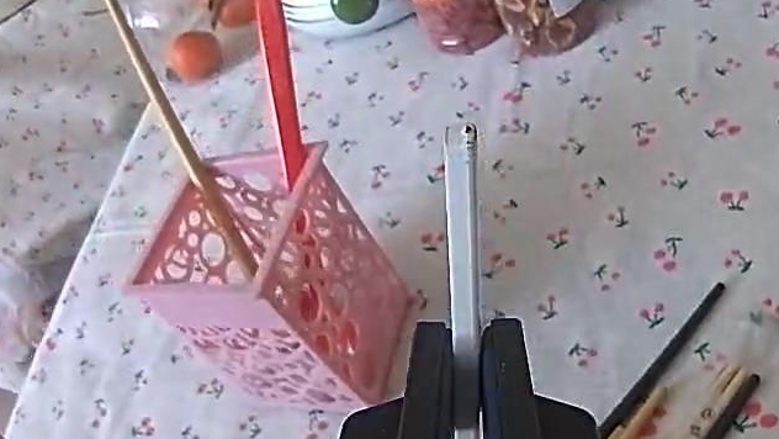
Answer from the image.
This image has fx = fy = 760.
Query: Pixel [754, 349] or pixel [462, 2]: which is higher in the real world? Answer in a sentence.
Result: It's pixel [462, 2].
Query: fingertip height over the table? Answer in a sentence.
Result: The tips are 16.0 centimetres up.
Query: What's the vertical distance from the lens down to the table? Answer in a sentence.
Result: The camera is at 26.8 centimetres.
